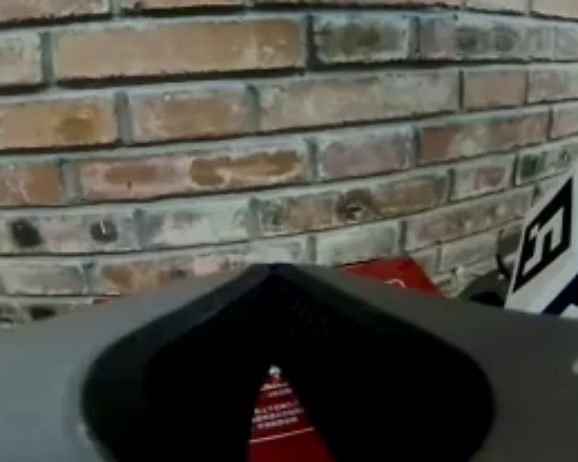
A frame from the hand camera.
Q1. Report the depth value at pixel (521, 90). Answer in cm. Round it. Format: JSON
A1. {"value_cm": 37}

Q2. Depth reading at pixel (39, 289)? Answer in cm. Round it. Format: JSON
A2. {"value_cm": 35}

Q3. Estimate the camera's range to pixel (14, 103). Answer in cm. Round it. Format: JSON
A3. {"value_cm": 24}

